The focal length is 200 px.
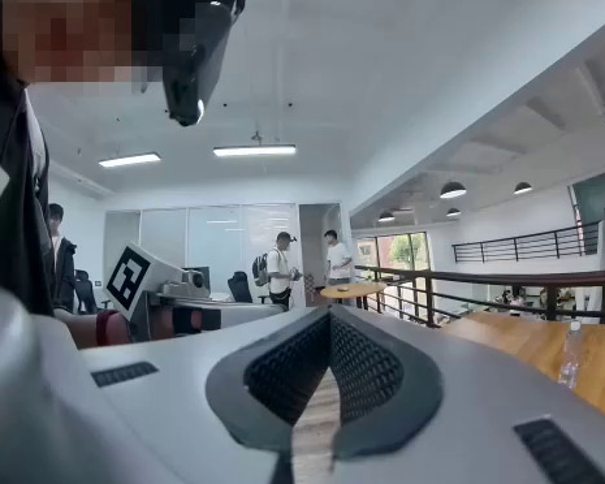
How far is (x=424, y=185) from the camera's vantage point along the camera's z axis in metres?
5.586

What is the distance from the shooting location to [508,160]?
150.11 inches

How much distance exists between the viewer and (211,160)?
11.950 ft

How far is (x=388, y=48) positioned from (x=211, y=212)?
3866 mm

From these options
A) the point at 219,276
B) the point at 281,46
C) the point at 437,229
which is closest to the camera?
the point at 281,46

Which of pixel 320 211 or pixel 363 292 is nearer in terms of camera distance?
pixel 363 292

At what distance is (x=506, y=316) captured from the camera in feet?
2.749

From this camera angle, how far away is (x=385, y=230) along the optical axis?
7.043m

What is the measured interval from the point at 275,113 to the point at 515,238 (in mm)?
7665

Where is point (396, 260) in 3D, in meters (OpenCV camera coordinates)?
(3.527, 0.793, 7.025)

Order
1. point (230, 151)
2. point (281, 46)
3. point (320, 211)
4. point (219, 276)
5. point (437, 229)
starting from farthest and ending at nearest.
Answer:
point (437, 229)
point (320, 211)
point (219, 276)
point (230, 151)
point (281, 46)

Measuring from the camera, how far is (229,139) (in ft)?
10.928

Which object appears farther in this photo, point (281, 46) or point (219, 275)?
point (219, 275)

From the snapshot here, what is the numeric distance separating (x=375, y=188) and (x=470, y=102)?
5.919 ft

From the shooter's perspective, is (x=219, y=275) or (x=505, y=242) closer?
(x=219, y=275)

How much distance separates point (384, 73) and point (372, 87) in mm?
310

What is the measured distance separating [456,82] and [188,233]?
4.357 meters

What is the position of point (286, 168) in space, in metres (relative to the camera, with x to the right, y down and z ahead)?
(-0.338, -1.459, 3.792)

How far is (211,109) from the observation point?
8.707ft

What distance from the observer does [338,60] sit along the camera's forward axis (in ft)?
6.116

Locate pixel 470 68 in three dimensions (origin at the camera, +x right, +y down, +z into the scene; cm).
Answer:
(120.1, -125.1, 78.3)

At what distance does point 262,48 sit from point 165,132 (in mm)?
2329

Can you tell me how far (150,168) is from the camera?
11.483 feet
